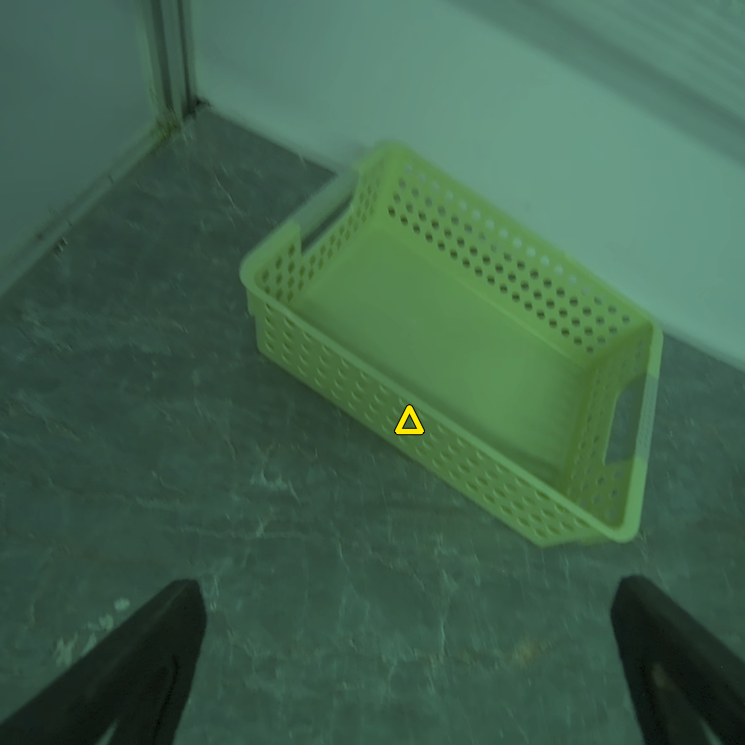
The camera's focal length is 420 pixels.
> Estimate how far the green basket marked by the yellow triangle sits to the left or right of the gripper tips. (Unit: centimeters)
Right by 1.0 centimeters.
